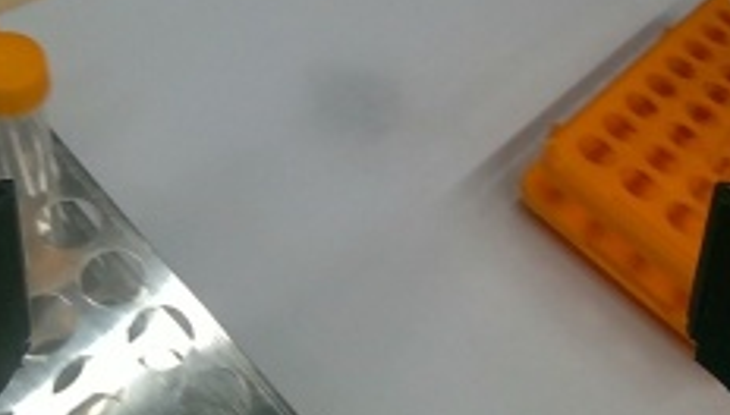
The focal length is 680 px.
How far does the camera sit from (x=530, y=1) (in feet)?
1.461

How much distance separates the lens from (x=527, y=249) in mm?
332

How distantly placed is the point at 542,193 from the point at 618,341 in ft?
0.235

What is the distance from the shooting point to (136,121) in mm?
318

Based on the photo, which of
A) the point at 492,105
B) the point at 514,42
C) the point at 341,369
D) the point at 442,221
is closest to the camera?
the point at 341,369

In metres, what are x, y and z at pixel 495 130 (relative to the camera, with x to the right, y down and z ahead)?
(0.069, -0.042, 0.372)

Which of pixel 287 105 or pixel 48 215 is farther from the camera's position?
pixel 287 105

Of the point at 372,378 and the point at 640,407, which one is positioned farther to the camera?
the point at 640,407

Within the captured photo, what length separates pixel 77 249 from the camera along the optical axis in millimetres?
197

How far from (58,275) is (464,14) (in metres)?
0.309

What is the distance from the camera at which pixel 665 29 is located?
1.511 ft

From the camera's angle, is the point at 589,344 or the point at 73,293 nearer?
the point at 73,293

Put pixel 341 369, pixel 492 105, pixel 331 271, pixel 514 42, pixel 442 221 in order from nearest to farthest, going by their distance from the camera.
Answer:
pixel 341 369 < pixel 331 271 < pixel 442 221 < pixel 492 105 < pixel 514 42

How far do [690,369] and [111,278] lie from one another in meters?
0.252

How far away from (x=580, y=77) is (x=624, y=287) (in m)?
0.140

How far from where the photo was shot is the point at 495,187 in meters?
0.350

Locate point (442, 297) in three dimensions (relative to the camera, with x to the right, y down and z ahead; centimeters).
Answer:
(3.3, 3.9, 30.7)

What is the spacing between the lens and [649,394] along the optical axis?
305 millimetres

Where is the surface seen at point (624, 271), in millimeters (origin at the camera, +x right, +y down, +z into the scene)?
(113, 28, 315)

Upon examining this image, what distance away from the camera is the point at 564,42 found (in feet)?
1.409

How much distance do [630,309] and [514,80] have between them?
5.64 inches

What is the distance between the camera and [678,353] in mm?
321

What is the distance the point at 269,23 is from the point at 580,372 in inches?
9.35
